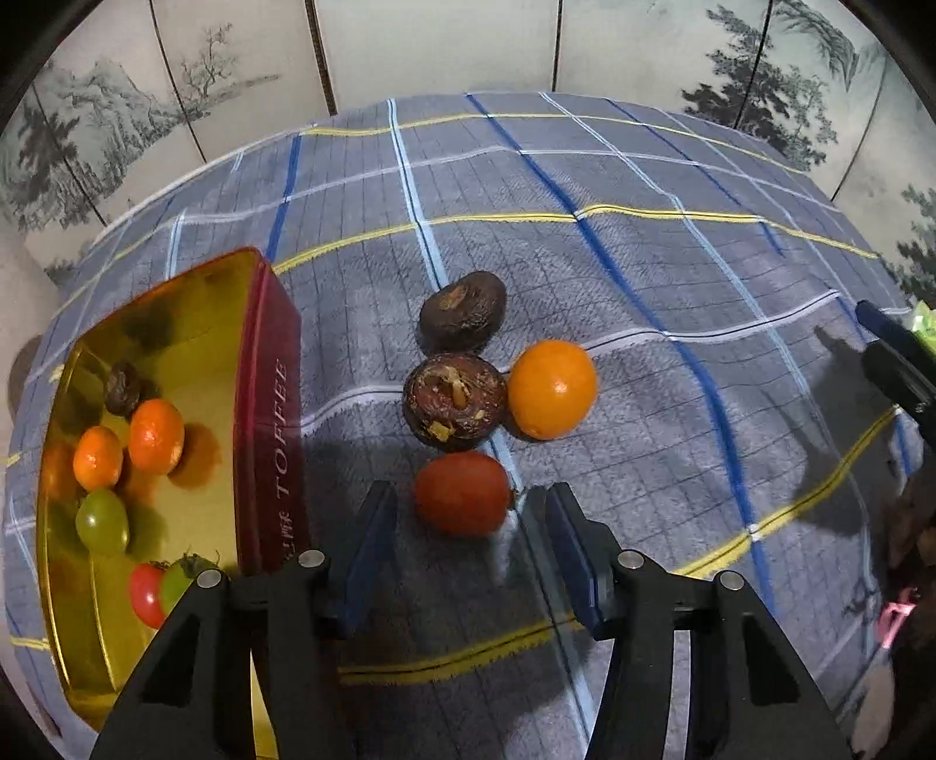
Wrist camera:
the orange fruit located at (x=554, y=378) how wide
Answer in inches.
Roughly 1.4 in.
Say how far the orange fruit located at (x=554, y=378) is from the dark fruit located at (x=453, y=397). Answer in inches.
Roughly 1.4 in.
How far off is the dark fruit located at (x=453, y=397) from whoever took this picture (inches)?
Roughly 5.1 in.
